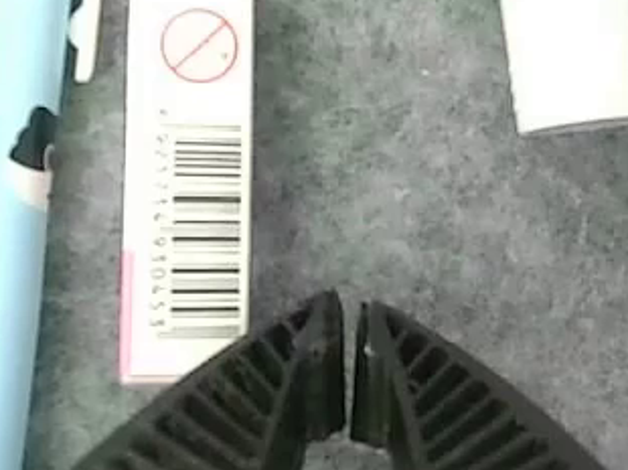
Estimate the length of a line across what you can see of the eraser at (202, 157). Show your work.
True size ≈ 1.6 cm
Edge pixels: (123, 155), (251, 159)
Size in the image = sqrt((251 - 123)^2 + (159 - 155)^2) = 128 px
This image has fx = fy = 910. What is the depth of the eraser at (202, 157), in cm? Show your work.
Distance = focal length * true size / size in the image = 910 * 1.6 / 128 = 11.4 cm
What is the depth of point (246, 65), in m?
0.12
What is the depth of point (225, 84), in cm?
11.9
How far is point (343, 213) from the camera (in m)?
0.14
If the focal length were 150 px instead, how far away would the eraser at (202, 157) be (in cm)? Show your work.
Distance = focal length * true size / size in the image = 150 * 1.6 / 128 = 1.9 cm
